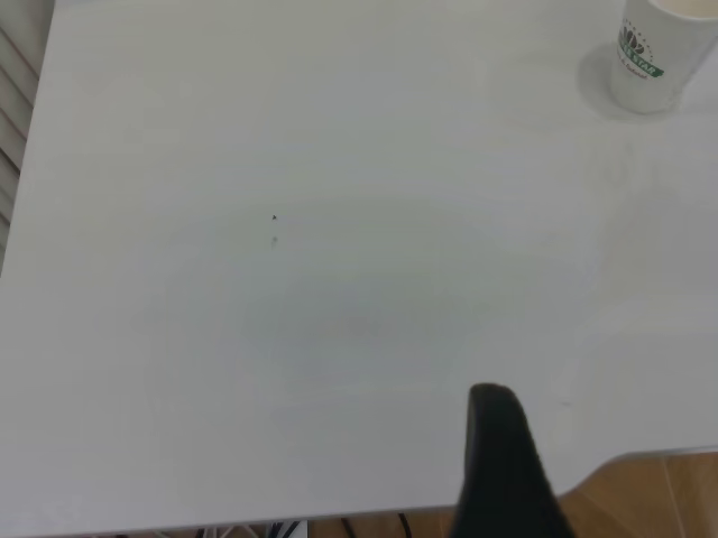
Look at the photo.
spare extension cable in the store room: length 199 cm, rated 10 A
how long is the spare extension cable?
The spare extension cable is 199 cm long.
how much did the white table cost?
Can't tell the table's price from a photo.
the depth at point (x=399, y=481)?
About 46.0cm.
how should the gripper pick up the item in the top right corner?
Grip it gently around the sides and keep it upright, since it could crush or spill.
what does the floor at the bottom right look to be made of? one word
Wood
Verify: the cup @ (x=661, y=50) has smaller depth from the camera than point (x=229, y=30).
Yes.
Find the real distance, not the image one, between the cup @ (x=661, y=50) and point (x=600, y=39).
About 11.6cm.
